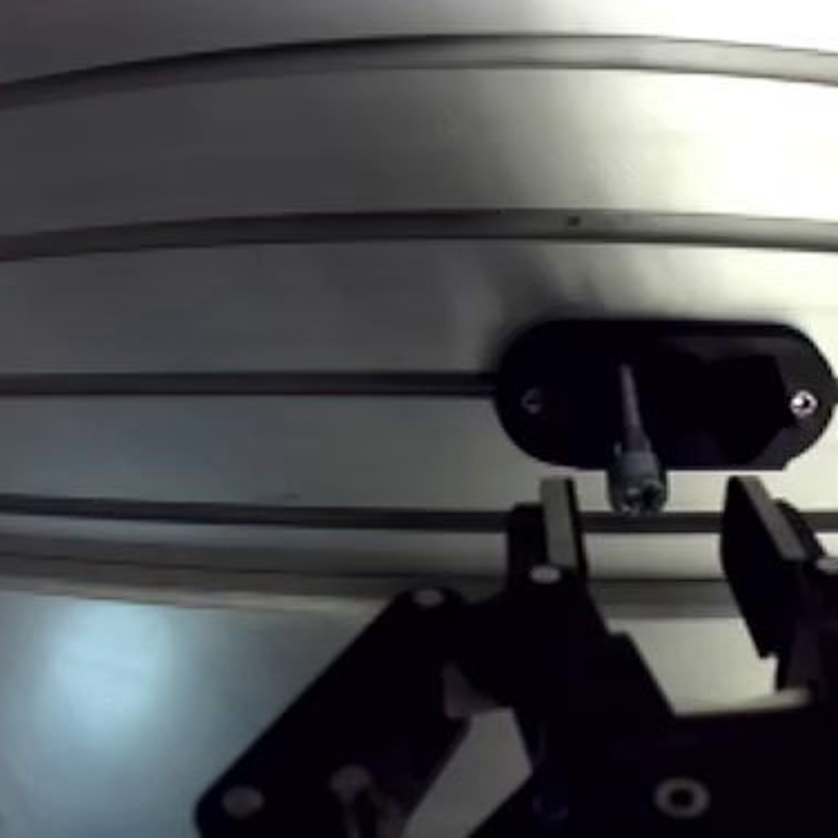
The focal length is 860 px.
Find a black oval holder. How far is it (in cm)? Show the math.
Position in the image: (743, 397)
Opposite edges: (495, 391), (836, 398)
Apparent size = √((836 − 495)² + (398 − 391)²) = 341 px
Physical size ≈ 10.4 cm
Distance from the camera = focal length × physical size ÷ apparent size = 860 × 10.4 ÷ 341 = 26.2 cm
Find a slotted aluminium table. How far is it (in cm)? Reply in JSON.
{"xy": [230, 290], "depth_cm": 24.8}
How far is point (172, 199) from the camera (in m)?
0.23
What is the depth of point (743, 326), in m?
0.25
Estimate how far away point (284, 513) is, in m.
0.29
